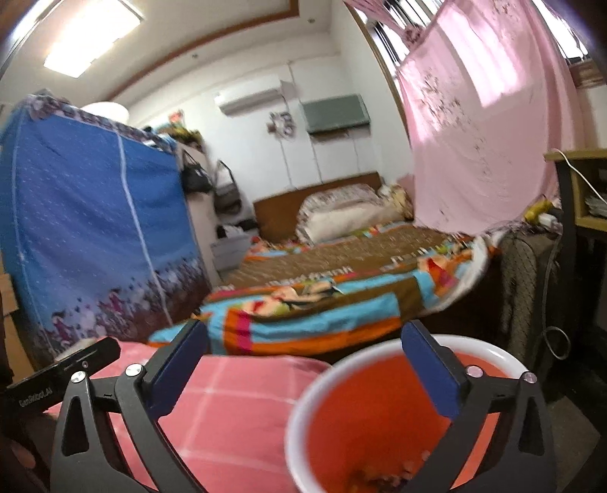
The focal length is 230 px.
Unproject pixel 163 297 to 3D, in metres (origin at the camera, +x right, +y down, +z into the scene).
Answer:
(-0.824, 0.266, 1.214)

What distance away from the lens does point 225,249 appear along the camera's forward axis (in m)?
2.182

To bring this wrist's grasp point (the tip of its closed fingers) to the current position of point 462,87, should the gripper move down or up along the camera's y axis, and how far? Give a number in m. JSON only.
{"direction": "up", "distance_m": 0.856}

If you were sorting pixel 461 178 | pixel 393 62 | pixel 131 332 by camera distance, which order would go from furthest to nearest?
pixel 393 62, pixel 461 178, pixel 131 332

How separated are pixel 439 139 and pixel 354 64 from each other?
1647mm

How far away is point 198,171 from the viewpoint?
1.859 meters

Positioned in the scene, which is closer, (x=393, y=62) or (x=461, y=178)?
(x=461, y=178)

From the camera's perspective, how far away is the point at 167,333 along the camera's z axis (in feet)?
2.004

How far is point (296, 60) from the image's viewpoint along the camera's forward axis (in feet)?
7.235

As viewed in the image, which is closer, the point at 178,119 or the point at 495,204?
the point at 495,204

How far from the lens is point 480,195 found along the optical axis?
34.81 inches

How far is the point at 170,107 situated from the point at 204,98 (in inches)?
21.76

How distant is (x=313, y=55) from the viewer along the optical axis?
7.147 ft

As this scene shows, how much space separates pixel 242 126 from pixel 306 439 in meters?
2.884

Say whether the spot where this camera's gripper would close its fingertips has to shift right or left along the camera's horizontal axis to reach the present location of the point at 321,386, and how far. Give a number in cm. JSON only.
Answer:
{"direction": "right", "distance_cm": 2.5}

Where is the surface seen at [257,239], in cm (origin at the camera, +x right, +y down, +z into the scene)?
(-42.3, -13.2, 226.6)

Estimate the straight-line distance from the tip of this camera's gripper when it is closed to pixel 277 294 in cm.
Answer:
76.9

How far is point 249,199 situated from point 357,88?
6.051 ft

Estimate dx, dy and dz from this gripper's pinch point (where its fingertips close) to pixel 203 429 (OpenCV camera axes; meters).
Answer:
(-0.103, 0.149, 0.048)

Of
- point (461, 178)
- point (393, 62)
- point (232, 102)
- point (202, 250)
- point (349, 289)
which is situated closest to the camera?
point (349, 289)

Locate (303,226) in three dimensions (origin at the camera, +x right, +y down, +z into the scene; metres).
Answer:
(0.025, -0.242, 2.109)

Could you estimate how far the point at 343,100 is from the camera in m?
2.208

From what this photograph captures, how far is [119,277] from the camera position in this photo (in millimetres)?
894

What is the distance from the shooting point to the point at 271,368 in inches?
12.22

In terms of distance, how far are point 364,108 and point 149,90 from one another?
3069 mm

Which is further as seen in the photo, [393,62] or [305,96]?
[305,96]

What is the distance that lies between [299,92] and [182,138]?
1.452 meters
